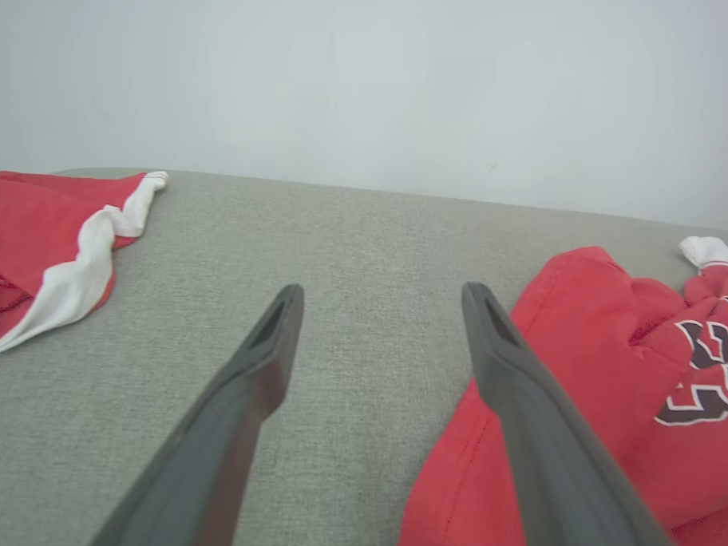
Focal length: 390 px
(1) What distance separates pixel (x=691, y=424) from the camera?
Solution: Its depth is about 0.196 metres.
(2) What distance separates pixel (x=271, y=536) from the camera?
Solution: Its depth is about 0.156 metres.
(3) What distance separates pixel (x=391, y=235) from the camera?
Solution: Its depth is about 0.346 metres.
